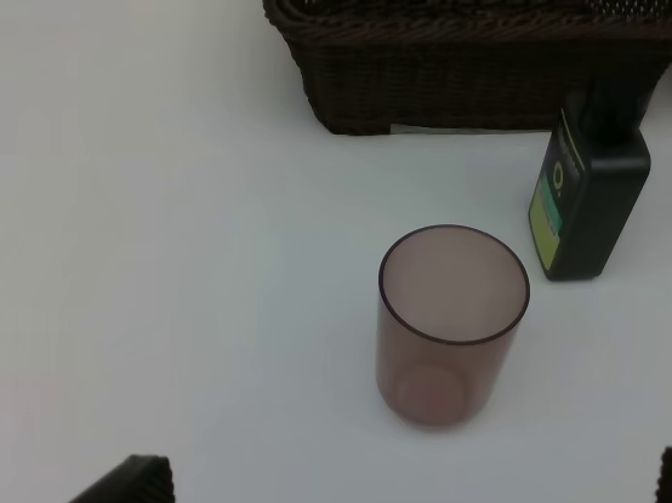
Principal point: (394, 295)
**Roughly where is the translucent mauve plastic cup relative to the camera, in centimeters? Use x forward, y left, z up for the axes and give x, y, z.**
(38.5, -3.1, 0.4)

**where is the dark green bottle relative to the camera? answer as x, y, z in centimeters, using x forward, y left, z up.**
(39.3, -10.7, 6.3)

